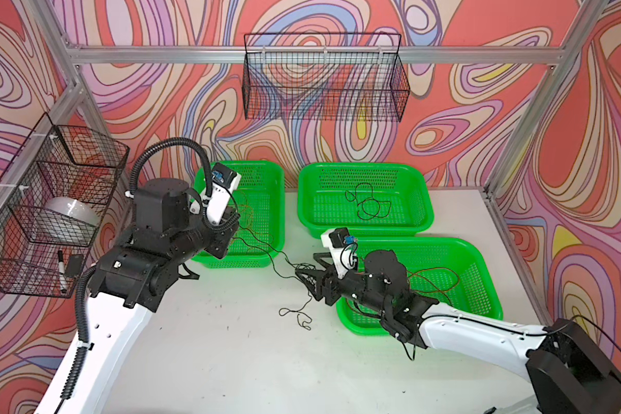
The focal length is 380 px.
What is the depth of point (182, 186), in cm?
50.5
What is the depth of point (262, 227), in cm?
113.4
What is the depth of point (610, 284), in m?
0.81
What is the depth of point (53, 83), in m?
0.89
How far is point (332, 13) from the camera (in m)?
0.89
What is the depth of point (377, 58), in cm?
92.1
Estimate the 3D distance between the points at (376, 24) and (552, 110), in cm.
53.0
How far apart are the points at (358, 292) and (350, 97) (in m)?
0.59
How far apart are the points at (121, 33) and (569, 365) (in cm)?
108.4
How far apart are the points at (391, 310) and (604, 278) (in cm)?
53.2
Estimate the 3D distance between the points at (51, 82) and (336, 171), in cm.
78.1
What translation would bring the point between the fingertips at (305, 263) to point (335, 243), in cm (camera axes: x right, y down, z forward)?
5.2, -4.6, -10.0
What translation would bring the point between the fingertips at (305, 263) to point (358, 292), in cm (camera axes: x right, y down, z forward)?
9.8, 4.5, -9.7
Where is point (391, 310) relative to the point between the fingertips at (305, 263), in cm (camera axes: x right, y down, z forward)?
14.4, 6.6, -15.9
